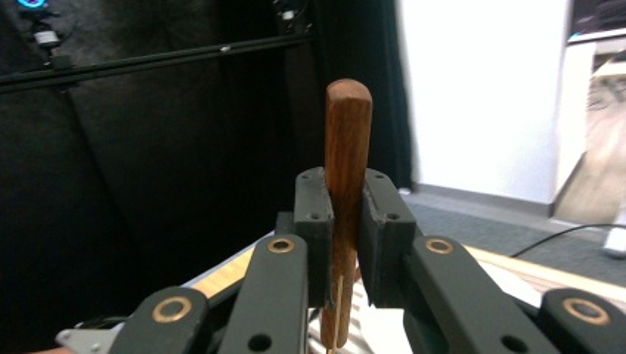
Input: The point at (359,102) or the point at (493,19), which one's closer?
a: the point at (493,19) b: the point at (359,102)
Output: b
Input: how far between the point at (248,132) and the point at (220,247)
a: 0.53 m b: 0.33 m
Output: a
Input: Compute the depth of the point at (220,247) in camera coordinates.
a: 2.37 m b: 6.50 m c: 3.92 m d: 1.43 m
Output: d
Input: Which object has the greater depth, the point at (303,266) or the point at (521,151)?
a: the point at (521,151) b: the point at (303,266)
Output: a
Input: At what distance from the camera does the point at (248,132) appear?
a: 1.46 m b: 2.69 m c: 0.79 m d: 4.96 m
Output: a
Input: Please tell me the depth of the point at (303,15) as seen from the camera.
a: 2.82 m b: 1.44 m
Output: b
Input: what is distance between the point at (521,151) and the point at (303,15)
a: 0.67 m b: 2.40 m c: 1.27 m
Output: c
